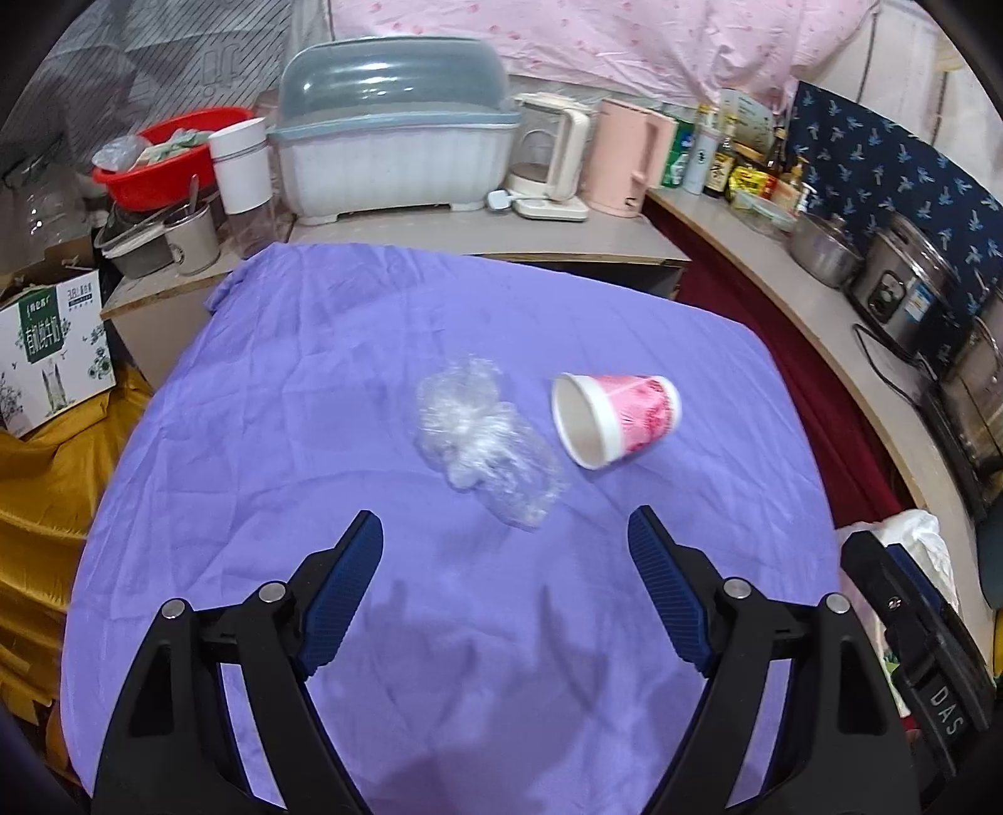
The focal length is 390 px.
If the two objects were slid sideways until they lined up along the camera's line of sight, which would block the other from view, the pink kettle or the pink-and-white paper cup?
the pink-and-white paper cup
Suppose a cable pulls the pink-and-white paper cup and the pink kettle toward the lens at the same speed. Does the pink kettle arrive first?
no
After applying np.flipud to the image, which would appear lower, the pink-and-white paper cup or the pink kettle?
the pink kettle
